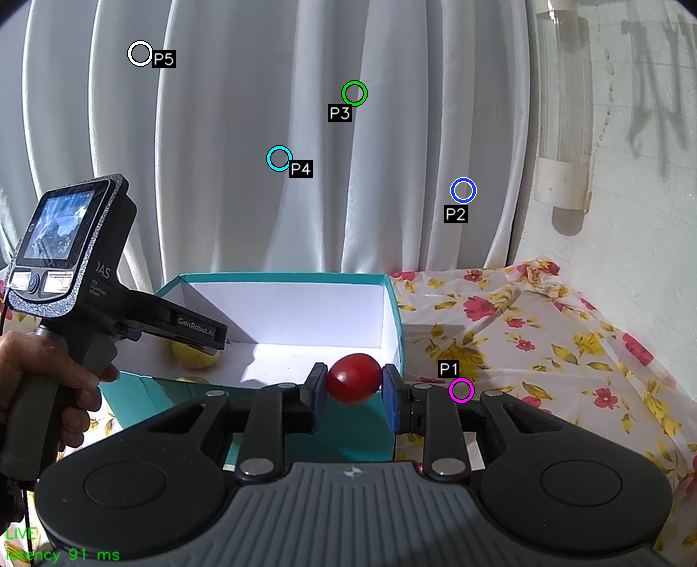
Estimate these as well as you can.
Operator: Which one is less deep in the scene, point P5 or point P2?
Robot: point P5
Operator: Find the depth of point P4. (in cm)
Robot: 51.2
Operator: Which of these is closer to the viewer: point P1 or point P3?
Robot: point P1
